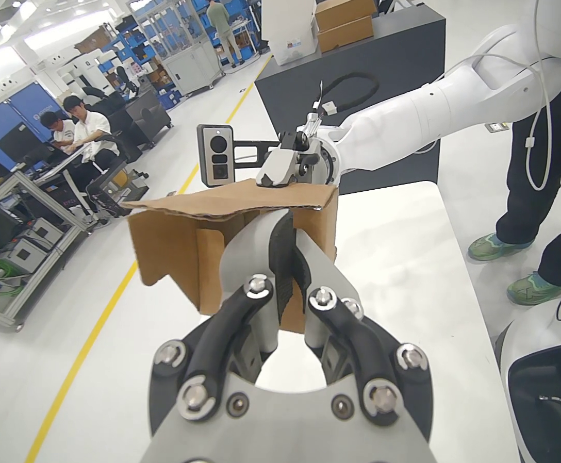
Measured from the camera, is the surface at <475, 396> farther than the surface at <276, 66>? (yes/no)
No.
camera to the surface at <106, 373> distance pls
Round it.
About 58 in.
How far away does the surface at <417, 127> sit from the point where this was shot? Round it.
About 13 in.
I'd like the distance from the camera to the surface at <289, 96>. Round it.
About 42 in.
Tell me whether the surface at <78, 154> is closer to the camera than the surface at <98, 380>. (yes/no)
No.
